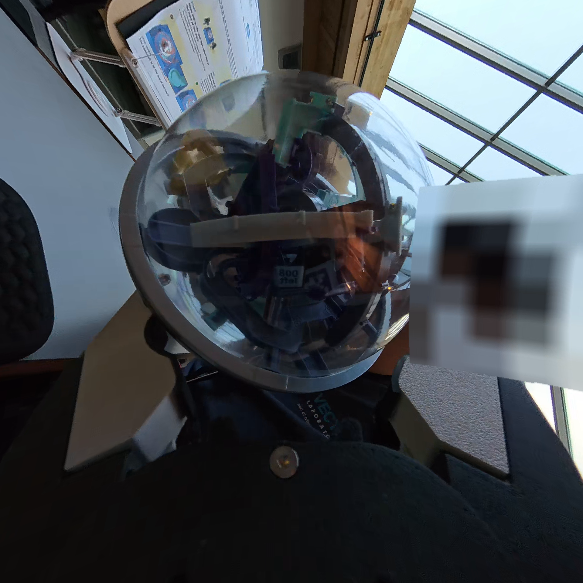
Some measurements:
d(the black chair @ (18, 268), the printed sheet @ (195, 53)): 668 mm
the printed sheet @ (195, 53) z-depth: 586 mm
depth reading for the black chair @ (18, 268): 208 mm
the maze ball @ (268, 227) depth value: 86 mm
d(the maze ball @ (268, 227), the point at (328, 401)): 473 mm
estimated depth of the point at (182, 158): 100 mm
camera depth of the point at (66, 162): 373 mm
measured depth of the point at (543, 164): 3747 mm
